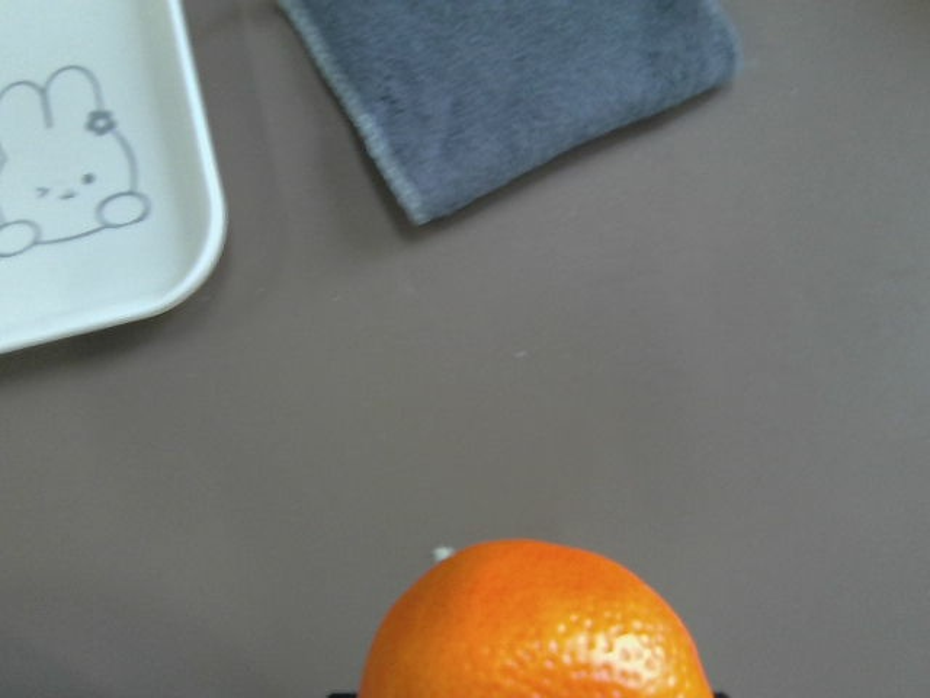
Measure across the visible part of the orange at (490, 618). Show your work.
True span ≈ 6.4 cm
Opposite edges: (385, 618), (677, 618)
Span in pixels = 677 - 385 = 292 px
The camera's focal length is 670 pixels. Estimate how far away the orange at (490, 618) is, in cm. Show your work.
Distance = focal length × true span / span in pixels = 670 × 6.4 / 292 = 14.7 cm
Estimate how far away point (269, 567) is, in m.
0.224
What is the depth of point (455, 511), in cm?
22.1
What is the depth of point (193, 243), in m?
0.234
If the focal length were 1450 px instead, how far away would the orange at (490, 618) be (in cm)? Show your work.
Distance = focal length × true span / span in pixels = 1450 × 6.4 / 292 = 31.8 cm
